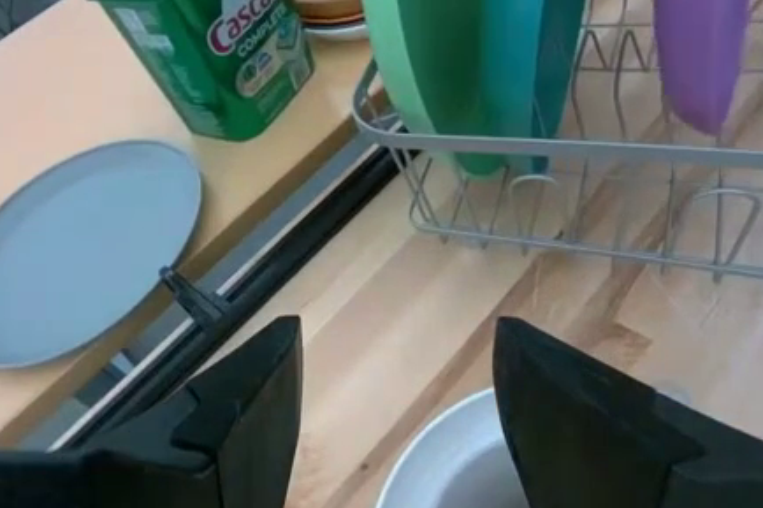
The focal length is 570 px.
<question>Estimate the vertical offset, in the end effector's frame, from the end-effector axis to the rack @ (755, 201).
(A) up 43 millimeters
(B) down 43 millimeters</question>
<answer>(B) down 43 millimeters</answer>
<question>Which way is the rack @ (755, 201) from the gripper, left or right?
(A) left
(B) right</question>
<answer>(B) right</answer>
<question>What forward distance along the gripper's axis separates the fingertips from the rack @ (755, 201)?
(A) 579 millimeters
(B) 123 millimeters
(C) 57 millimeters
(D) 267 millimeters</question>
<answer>(D) 267 millimeters</answer>
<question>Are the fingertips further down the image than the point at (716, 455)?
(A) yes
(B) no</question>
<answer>(B) no</answer>
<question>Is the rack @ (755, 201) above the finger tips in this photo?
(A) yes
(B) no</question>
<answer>(A) yes</answer>
